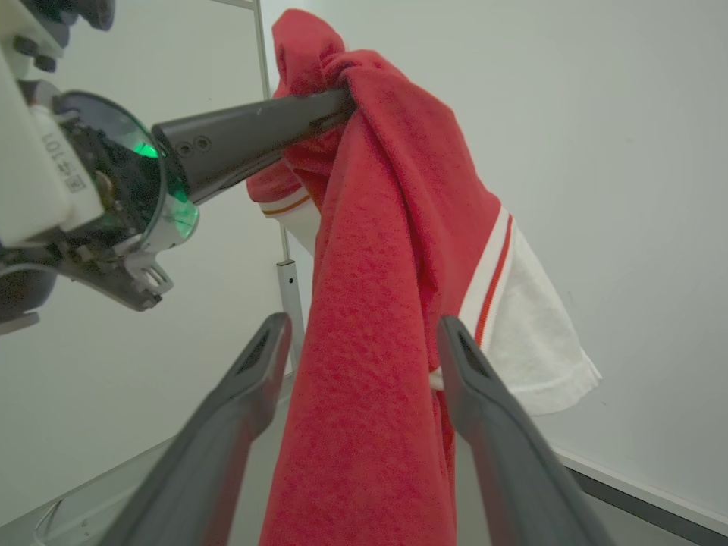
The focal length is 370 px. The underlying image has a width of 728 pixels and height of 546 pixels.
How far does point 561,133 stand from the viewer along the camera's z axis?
548 millimetres

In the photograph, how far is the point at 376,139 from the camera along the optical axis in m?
0.15

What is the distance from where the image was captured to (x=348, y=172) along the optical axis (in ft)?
0.46

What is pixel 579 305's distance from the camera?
59.0 centimetres

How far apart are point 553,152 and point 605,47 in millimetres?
138

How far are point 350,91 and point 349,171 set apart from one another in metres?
0.04

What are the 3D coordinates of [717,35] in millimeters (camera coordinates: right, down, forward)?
(396, -268, 409)

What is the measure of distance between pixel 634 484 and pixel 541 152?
0.57 metres

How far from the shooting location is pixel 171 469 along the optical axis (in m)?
0.06

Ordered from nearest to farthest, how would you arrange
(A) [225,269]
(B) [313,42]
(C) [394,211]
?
(C) [394,211]
(B) [313,42]
(A) [225,269]

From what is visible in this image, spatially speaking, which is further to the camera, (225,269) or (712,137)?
(225,269)

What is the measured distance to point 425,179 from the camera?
6.10 inches

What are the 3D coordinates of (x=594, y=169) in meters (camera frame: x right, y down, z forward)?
(0.326, -0.147, 0.531)

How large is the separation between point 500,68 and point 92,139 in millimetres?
616

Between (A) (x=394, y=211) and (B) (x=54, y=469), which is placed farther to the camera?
(B) (x=54, y=469)

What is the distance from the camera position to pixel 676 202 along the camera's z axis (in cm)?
47.4

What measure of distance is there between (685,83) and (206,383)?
905 mm

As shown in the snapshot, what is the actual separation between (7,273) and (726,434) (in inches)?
30.15

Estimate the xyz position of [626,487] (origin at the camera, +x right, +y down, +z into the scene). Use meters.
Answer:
(0.452, 0.367, 0.593)

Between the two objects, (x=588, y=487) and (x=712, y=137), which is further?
(x=588, y=487)

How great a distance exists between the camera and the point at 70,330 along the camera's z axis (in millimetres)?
571

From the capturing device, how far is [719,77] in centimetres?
41.7

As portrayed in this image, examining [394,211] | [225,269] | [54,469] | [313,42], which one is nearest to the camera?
[394,211]
